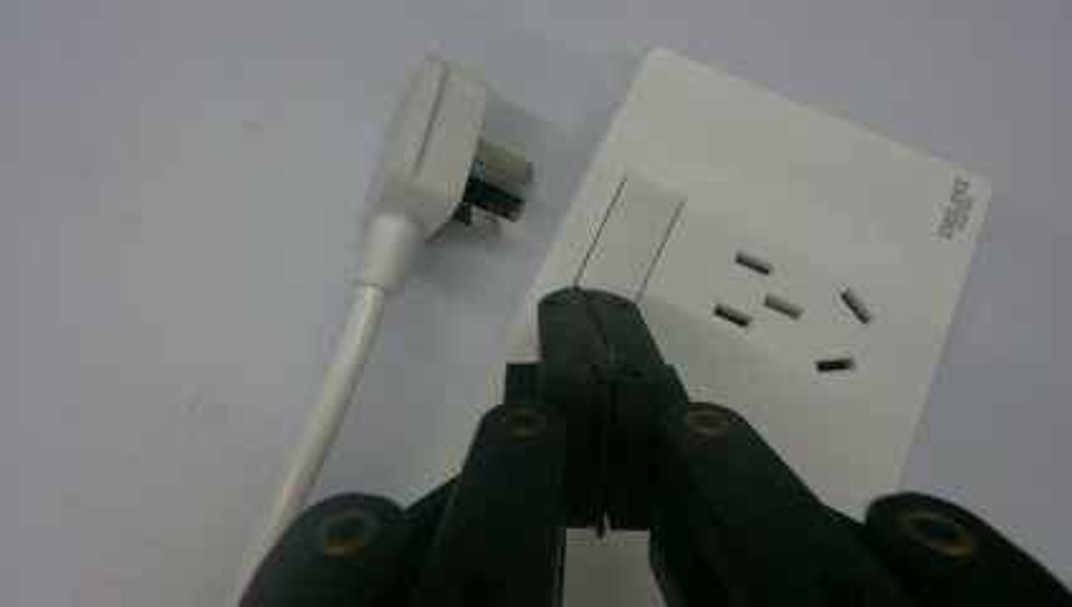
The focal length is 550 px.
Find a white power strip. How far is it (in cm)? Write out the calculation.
Position in the image: (779, 228)
Edge pixels: (558, 236), (932, 376)
Size in the image = sqrt((932 - 558)^2 + (376 - 236)^2) = 399 px
Real size ≈ 8.3 cm
Depth = focal length * real size / size in the image = 550 * 8.3 / 399 = 11.4 cm
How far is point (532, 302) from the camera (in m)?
0.110
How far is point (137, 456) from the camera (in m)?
0.137
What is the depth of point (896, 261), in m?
0.118
